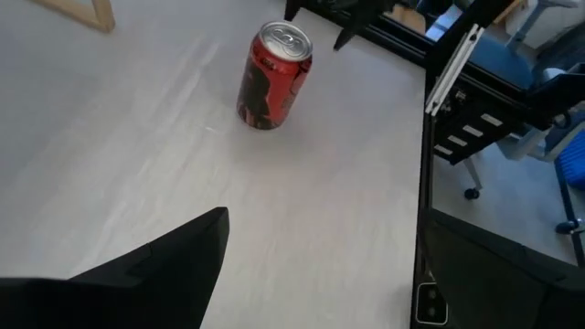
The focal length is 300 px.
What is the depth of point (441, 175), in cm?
168.7
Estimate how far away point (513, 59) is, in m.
1.374
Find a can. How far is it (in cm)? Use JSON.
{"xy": [279, 60], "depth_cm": 28.9}
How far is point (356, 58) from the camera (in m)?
0.508
